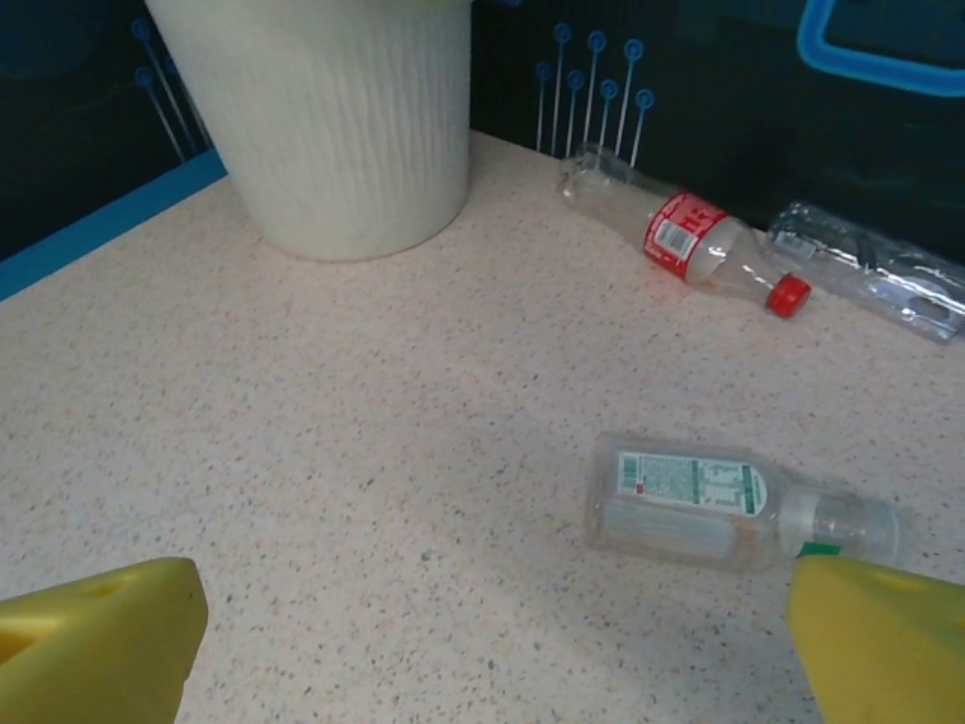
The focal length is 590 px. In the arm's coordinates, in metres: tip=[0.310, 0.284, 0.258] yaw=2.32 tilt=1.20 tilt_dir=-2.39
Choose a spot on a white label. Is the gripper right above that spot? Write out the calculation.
White label: at (729, 486)
Where the gripper would land: below the picture
Gap right in the picture ≈ 0.121 m
Gap up in the picture ≈ 0.125 m
Picture right, in the arm's axes = (cos(yaw), sin(yaw)) = (cos(2.32), sin(2.32)) = (-0.681, 0.732)
Picture up, in the arm's axes = (-sin(yaw), cos(yaw)) = (-0.732, -0.681)
Move = gap right · picture right + gap up · picture up = 0.121 · (-0.681, 0.732) + 0.125 · (-0.732, -0.681) = (-0.174, 0.003) m
Target = tip + move = (0.310, 0.284) + (-0.174, 0.003) = (0.136, 0.287) m
Distance to move = √((-0.174)² + 0.003²) = 0.174 m
Lined up (within 0.02 m)? 0.174 ≥ 0.02, so no
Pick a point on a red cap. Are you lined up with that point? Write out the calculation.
Red cap: at (786, 300)
Where the gripper would land: below the picture
Gap right in the picture ≈ 0.214 m
Gap up in the picture ≈ 0.290 m
Picture right, in the arm's axes = (cos(yaw), sin(yaw)) = (cos(2.32), sin(2.32)) = (-0.681, 0.732)
Picture up, in the arm's axes = (-sin(yaw), cos(yaw)) = (-0.732, -0.681)
Move = gap right · picture right + gap up · picture up = 0.214 · (-0.681, 0.732) + 0.290 · (-0.732, -0.681) = (-0.358, -0.041) m
Target = tip + move = (0.310, 0.284) + (-0.358, -0.041) = (-0.048, 0.243) m
Distance to move = √((-0.358)² + (-0.041)²) = 0.360 m
Lined up (within 0.02 m)? 0.360 ≥ 0.02, so no
